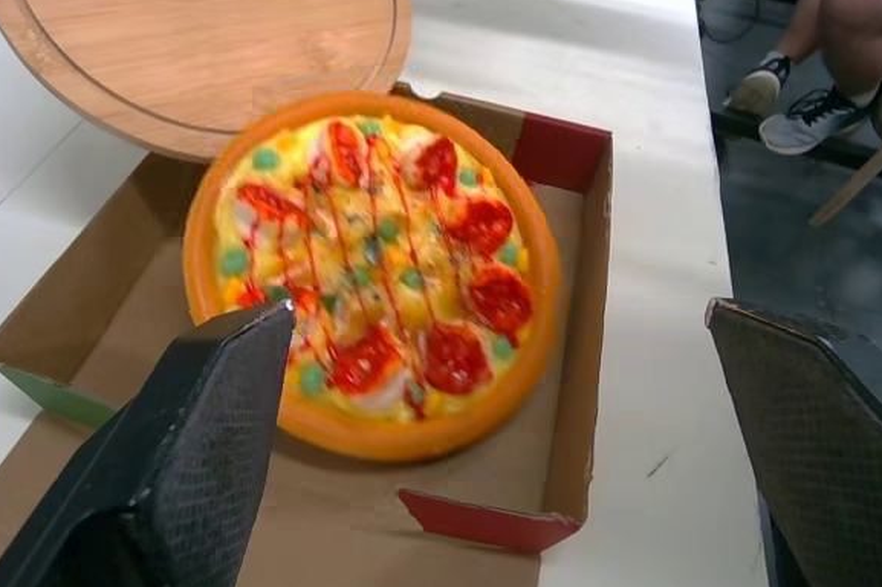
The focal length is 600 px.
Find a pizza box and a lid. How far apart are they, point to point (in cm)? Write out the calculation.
Pizza box: at (433, 544), depth ≈ 23.6 cm
Lid: at (178, 16), depth ≈ 27.2 cm
Difference across the image ≈ 25.3 cm
Depth difference = 27.2 − 23.6 = 3.6 cm
Distance = √(difference across the image² + depth difference²) = √(25.3² + 3.6²) = 25.6 cm
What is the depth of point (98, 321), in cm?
27.3
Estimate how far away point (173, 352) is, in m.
0.076
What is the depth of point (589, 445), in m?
0.223
